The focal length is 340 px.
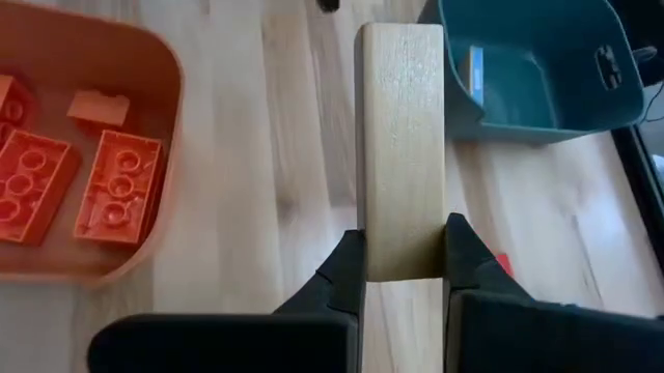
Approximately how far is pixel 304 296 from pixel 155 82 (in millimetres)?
219

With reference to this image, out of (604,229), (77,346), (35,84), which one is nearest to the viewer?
(77,346)

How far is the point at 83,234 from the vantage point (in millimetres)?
183

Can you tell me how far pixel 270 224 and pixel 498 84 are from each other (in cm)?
28.8

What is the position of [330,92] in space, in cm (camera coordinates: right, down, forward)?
(-0.6, -8.7, 30.8)

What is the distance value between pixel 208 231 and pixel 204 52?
0.154 meters

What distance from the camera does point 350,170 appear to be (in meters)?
0.292

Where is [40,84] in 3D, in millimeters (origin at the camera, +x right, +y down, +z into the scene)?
(-203, -72, 229)

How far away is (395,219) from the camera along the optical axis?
0.332ft

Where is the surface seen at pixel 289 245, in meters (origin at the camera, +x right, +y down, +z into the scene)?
(-0.036, 0.044, 0.260)

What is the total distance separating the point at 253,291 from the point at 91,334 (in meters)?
0.101

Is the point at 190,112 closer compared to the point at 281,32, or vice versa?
the point at 190,112

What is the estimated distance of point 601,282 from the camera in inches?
13.06

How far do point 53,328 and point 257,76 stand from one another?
9.05 inches

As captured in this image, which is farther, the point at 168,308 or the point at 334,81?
the point at 334,81

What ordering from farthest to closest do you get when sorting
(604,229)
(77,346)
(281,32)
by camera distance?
(604,229)
(281,32)
(77,346)

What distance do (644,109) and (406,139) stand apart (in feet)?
1.112

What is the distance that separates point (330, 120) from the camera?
30.0 cm

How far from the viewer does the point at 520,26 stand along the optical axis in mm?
361

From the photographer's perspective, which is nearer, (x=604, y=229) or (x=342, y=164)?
(x=342, y=164)

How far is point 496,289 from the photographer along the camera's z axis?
6.8 centimetres

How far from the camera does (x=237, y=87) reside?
0.284m

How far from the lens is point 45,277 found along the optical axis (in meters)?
0.169
